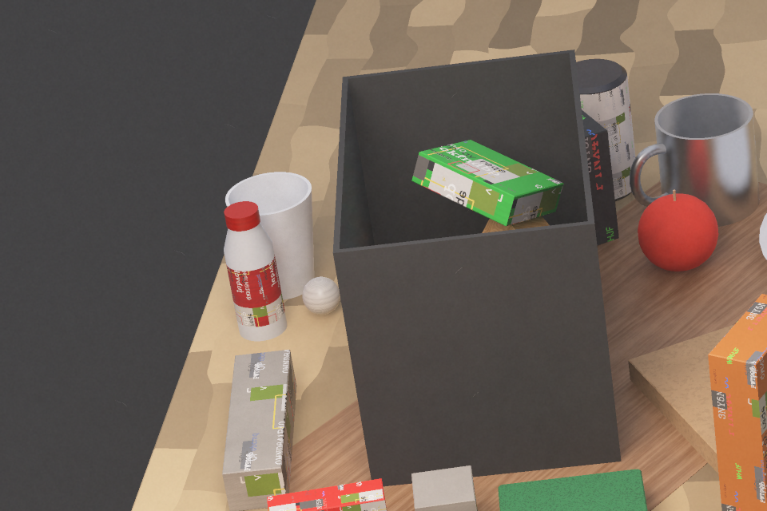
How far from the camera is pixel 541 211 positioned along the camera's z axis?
86.55 inches

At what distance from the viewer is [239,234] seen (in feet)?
7.604

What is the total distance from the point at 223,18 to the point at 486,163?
2.386 m

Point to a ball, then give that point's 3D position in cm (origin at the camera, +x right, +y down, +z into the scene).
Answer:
(321, 295), at (-5.5, 3.6, 236.6)

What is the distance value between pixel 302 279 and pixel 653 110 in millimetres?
438

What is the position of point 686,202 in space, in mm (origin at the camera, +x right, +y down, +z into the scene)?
(266, -47, 2342)

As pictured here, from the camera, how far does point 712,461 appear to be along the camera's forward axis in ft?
6.892

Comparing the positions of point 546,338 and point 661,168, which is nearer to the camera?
point 546,338

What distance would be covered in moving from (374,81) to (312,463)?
340 mm

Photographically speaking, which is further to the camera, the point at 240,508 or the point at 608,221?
the point at 608,221

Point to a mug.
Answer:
[705, 155]

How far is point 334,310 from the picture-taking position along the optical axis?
239.2 centimetres

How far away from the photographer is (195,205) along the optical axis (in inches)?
156.91

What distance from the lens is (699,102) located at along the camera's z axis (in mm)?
2457

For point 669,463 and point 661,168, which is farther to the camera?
point 661,168

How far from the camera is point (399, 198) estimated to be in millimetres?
2349

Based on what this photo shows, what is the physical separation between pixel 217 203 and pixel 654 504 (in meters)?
1.980

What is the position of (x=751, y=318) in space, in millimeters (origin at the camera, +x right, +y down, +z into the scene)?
(272, 46, 1978)

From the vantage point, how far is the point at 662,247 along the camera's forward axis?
233.4 centimetres
